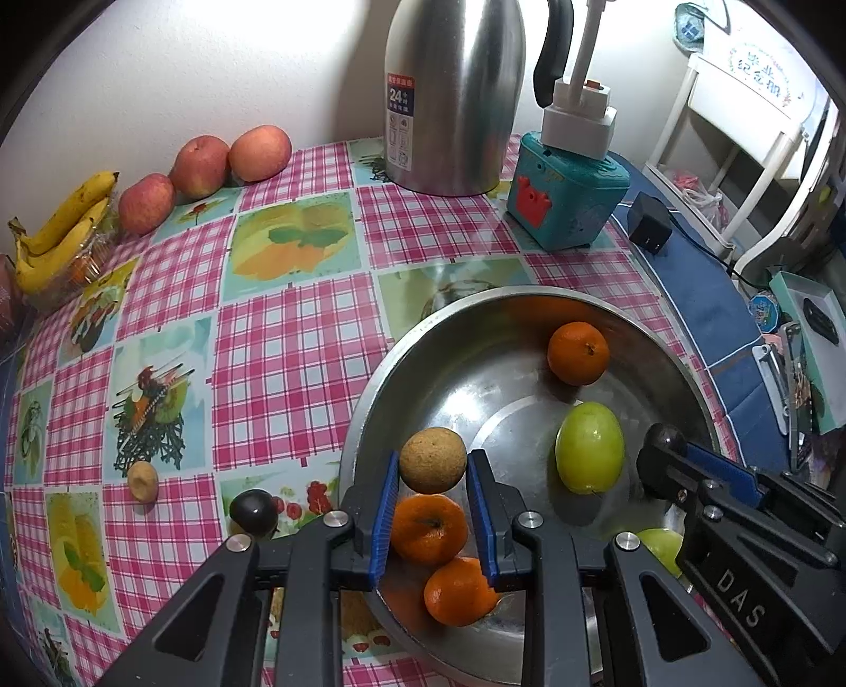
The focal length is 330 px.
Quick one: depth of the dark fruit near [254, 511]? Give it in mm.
about 136 mm

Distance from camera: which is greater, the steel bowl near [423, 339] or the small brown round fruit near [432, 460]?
the steel bowl

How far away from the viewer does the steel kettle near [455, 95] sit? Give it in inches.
about 7.5 in

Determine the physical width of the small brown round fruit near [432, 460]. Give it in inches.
about 1.0 in

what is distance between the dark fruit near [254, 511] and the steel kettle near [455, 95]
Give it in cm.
about 31.6 cm

